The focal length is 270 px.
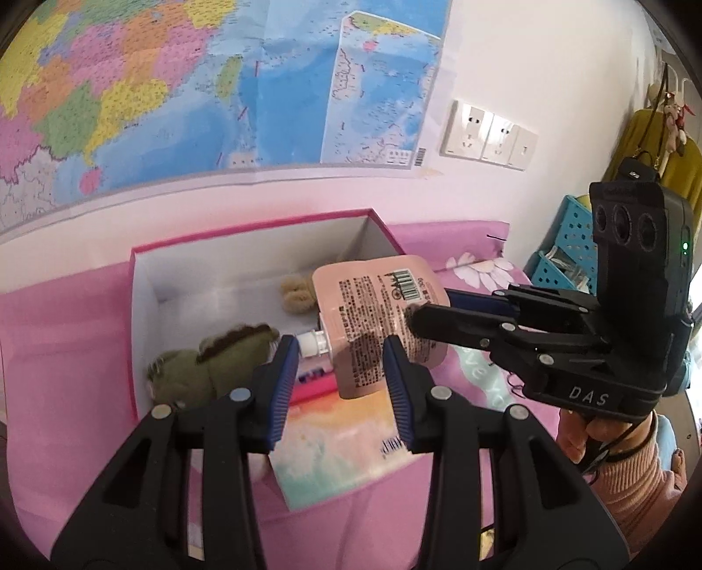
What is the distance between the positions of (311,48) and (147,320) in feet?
1.042

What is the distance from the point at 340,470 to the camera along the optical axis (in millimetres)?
164

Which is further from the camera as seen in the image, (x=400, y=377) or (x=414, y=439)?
(x=400, y=377)

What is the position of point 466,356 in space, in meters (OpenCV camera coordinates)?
(0.164, 0.104, 0.312)

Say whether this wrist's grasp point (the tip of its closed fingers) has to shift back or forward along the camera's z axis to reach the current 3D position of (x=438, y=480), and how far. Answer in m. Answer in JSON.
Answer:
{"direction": "back", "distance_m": 0.084}

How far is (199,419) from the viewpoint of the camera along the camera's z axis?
69mm

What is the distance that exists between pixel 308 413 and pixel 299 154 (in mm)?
261

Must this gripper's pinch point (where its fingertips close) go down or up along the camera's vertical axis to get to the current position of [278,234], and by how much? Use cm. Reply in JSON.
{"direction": "up", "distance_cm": 8.1}

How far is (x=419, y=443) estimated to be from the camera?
0.066 metres

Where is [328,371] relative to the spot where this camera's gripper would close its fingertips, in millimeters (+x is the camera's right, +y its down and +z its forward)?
(-8, 36, 62)

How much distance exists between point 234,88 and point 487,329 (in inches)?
10.98

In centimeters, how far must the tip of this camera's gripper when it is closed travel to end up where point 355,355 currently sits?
0.9

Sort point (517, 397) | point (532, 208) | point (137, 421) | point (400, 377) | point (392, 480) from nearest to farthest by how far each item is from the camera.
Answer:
1. point (400, 377)
2. point (137, 421)
3. point (392, 480)
4. point (517, 397)
5. point (532, 208)

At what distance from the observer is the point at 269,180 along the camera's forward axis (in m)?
0.289

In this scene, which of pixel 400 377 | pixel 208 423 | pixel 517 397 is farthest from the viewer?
pixel 517 397

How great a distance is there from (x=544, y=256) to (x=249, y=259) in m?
0.866

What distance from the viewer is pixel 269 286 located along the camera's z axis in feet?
1.090

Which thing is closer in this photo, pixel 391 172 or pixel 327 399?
pixel 327 399

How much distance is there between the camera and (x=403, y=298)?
14.0 cm

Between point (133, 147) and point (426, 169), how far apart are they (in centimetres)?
37.4

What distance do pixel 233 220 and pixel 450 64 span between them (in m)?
0.341

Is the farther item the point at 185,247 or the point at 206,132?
the point at 185,247

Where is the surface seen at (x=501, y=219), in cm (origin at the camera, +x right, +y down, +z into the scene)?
(35.9, -12.5, 51.5)

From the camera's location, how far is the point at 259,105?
22.1 cm

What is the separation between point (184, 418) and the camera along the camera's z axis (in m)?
0.068

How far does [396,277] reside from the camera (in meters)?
0.147

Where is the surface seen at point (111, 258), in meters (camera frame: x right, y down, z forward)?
(-0.298, -0.022, 0.258)
